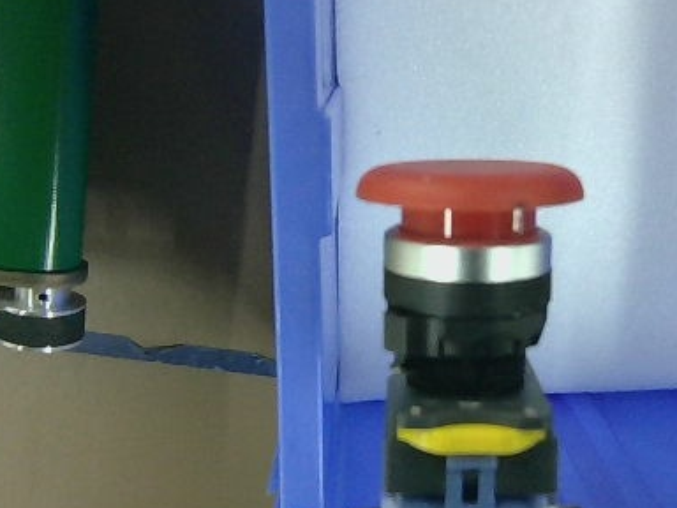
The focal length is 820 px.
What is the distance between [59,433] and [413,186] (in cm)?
28.7

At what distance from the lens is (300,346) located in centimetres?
20.7

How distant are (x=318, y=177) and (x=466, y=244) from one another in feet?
0.25

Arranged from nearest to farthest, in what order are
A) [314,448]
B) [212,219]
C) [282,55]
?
[282,55] → [314,448] → [212,219]

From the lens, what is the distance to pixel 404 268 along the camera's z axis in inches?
5.17

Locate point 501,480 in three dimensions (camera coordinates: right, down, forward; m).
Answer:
(0.026, 0.037, 0.131)

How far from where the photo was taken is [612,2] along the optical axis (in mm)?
289

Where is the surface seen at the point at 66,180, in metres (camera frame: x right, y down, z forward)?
(-0.087, -0.023, 0.271)

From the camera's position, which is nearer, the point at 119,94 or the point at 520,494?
the point at 520,494

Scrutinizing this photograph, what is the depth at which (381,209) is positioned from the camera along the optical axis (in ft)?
1.00

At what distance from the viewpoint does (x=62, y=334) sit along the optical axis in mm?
285

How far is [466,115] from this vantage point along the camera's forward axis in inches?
11.75

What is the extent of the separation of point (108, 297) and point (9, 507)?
0.363 feet

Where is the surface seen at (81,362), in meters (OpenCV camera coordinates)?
(-0.109, 0.046, 0.360)

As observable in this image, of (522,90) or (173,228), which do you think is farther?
(173,228)

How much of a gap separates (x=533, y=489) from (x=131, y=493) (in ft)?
0.92

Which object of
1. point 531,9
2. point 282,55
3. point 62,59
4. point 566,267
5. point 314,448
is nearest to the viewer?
point 282,55

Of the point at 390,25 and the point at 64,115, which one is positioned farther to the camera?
the point at 390,25

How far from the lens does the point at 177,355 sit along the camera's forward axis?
0.36 m

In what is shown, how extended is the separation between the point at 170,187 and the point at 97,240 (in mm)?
38

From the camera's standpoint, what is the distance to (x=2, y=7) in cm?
25.5

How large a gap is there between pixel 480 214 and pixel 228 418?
0.849 ft

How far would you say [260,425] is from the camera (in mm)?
365
